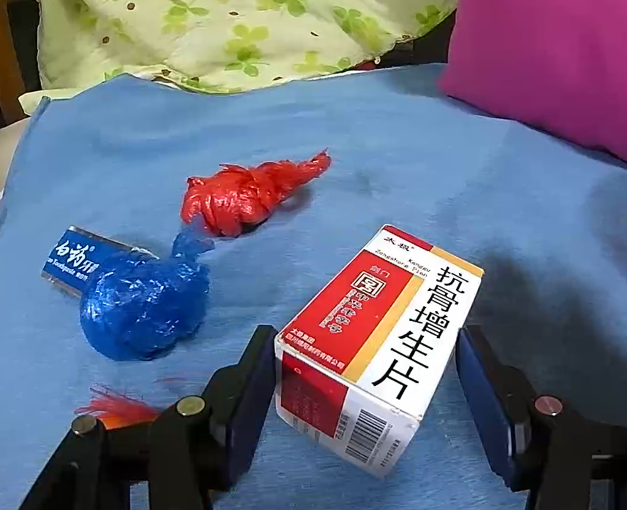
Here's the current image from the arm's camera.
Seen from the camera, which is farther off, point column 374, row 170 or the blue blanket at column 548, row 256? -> Point column 374, row 170
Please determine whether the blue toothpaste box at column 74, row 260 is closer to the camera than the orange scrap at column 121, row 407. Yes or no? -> No
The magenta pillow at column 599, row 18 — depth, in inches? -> ~9.6 in
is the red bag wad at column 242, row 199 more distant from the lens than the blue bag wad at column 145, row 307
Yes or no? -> Yes
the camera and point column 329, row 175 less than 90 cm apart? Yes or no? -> Yes
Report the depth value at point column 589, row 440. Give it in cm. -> ~5.6 cm
